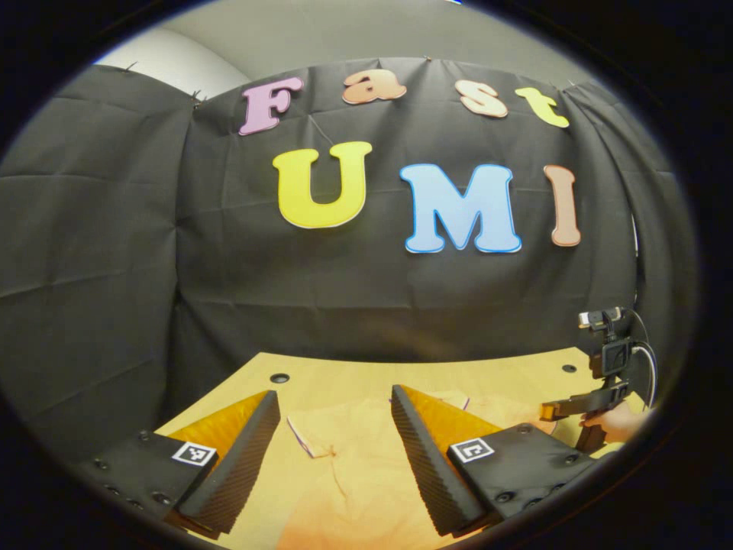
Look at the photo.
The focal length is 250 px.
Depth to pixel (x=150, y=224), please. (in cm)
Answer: 73.0cm
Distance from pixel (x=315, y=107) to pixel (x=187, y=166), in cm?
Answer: 72.1cm
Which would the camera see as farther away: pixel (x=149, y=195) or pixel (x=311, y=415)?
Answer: Pixel (x=149, y=195)
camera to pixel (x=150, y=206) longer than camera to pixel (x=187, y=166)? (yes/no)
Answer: No
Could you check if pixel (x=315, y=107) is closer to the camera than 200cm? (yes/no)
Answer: Yes
